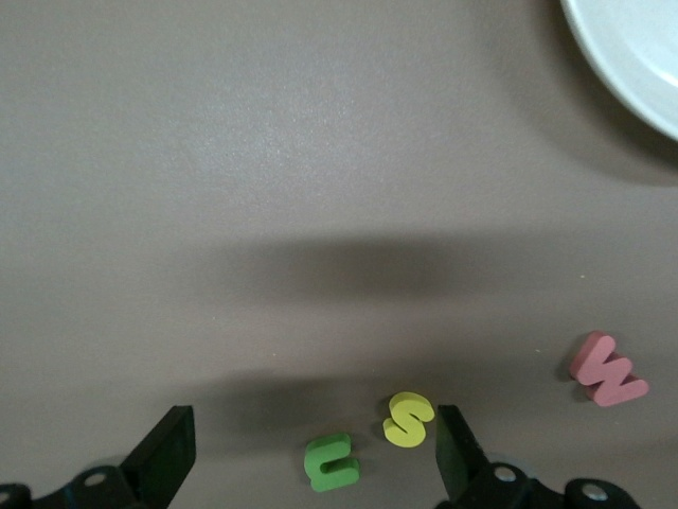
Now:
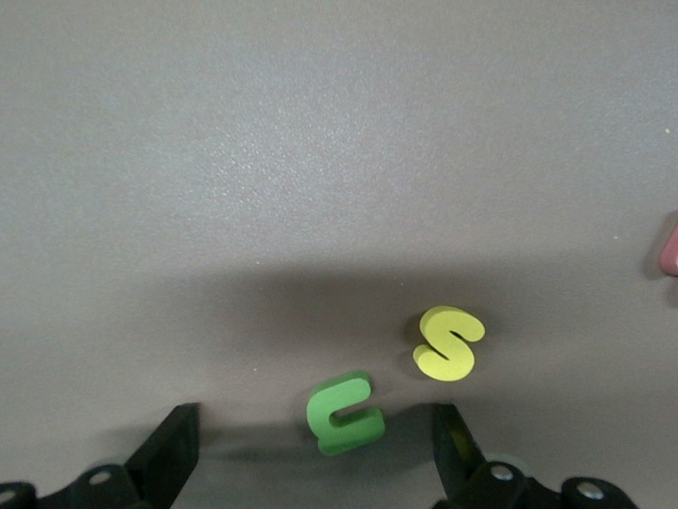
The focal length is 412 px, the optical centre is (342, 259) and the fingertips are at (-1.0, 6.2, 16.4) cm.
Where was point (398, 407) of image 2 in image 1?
[370, 461]
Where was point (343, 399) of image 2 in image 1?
[331, 455]
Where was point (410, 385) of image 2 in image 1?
[378, 447]
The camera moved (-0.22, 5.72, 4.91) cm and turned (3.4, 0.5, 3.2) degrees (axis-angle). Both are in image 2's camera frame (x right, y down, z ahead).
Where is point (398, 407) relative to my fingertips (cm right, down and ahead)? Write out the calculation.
Same point in image 1: (370, 461)
Lens distortion: small
With the camera's turn undone = (370, 461) rotated by (-3.4, -0.5, -3.2) degrees = (379, 490)
Parallax in y = 490 - 407 = 83 px
Pixels from centre = 490 - 259 = 231 px
Depth = (focal length * move down - pixels from centre * move ahead) / parallax = (412 * 5.72 - 231 * 4.91) / 83 = (2356.64 - 1134.21) / 83 = 1222.43 / 83 = 14.7 cm
Right of the camera = (x - centre x) * depth / focal length = (398 - 342) * 14.7 / 412 = 2.0 cm
Down from the camera = (y - centre y) * depth / focal length = (407 - 259) * 14.7 / 412 = 5.3 cm
Offset = (right, down, depth) - fingertips = (2.0, 5.3, 14.7) - (-1.0, 6.2, 16.4) = (3.0, -0.9, -1.7) cm
Between the fingers? maybe
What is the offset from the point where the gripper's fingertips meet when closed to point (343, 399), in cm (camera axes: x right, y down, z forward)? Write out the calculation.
Same point in image 1: (331, 455)
Lens distortion: small
With the camera's turn undone = (331, 455) rotated by (-3.4, -0.5, -3.2) degrees = (339, 486)
Parallax in y = 486 - 399 = 87 px
Pixels from centre = 486 - 259 = 227 px
Depth = (focal length * move down - pixels from centre * move ahead) / parallax = (412 * 5.72 - 227 * 4.91) / 87 = (2356.64 - 1114.57) / 87 = 1242.07 / 87 = 14.3 cm
Right of the camera = (x - centre x) * depth / focal length = (343 - 342) * 14.3 / 412 = 0.0 cm
Down from the camera = (y - centre y) * depth / focal length = (399 - 259) * 14.3 / 412 = 4.9 cm
Offset = (right, down, depth) - fingertips = (0.0, 4.9, 14.3) - (-1.0, 6.2, 16.4) = (1.0, -1.3, -2.1) cm
Between the fingers? maybe
